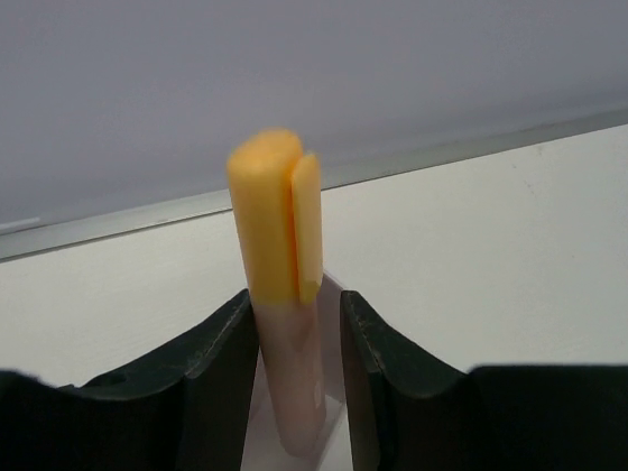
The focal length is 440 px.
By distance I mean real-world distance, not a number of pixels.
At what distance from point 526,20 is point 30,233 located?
393 mm

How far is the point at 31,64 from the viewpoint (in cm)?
23.5

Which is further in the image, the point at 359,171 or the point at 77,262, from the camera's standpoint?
the point at 359,171

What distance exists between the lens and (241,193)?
3.87 inches

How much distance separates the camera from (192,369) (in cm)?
8.0

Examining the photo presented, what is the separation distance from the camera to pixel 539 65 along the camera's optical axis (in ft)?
1.20

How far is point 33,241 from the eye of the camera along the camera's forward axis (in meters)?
0.32

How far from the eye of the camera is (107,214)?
33.4 cm

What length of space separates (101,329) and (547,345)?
0.29 m

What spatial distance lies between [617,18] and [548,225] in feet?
0.57

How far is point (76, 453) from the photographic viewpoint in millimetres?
44

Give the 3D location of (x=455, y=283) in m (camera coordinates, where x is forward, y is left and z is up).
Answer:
(0.311, -0.101, -0.034)

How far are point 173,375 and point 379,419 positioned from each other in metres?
0.04

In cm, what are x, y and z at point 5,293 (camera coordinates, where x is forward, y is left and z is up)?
(28.5, 20.3, -3.8)

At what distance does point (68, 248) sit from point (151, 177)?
7.7 centimetres

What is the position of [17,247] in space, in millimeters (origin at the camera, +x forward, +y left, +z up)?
(312, 213, -8)

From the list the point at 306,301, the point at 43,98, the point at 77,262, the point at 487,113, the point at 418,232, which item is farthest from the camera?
the point at 487,113

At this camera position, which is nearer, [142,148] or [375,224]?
[142,148]

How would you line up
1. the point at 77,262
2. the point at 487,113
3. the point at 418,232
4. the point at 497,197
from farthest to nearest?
the point at 487,113
the point at 497,197
the point at 418,232
the point at 77,262

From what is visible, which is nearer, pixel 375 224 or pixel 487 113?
pixel 375 224

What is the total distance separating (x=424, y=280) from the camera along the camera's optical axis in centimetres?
31.0

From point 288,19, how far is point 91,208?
0.655ft

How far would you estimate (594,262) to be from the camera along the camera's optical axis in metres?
0.33
